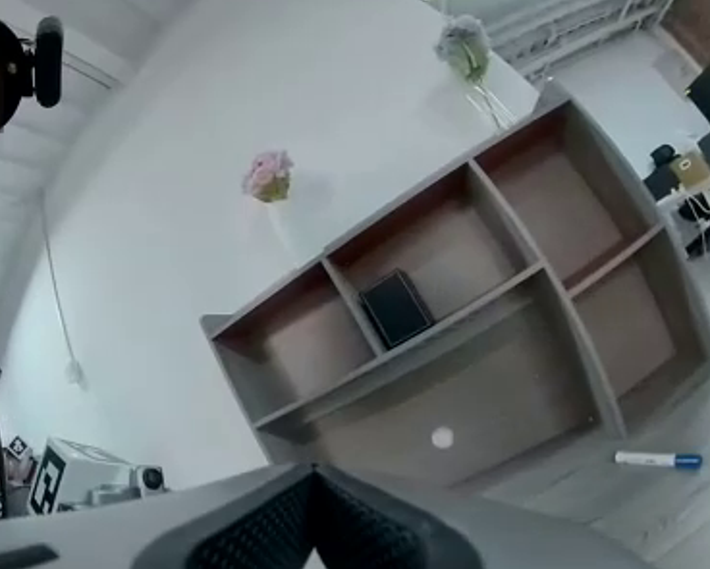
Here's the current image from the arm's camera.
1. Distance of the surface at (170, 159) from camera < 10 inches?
No.
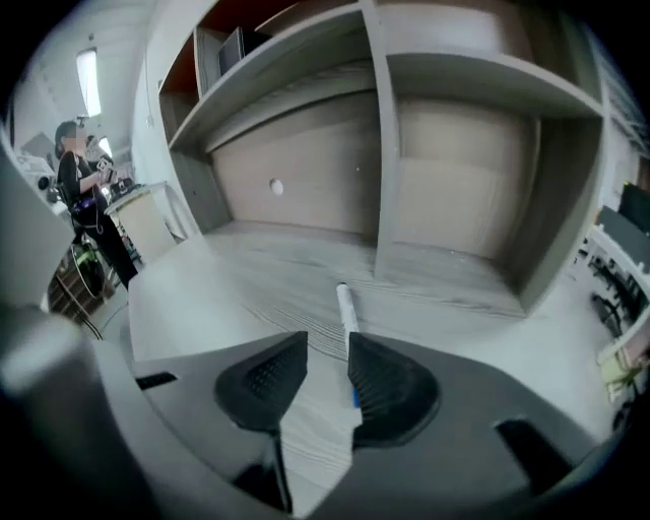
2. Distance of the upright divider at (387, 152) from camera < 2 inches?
No.
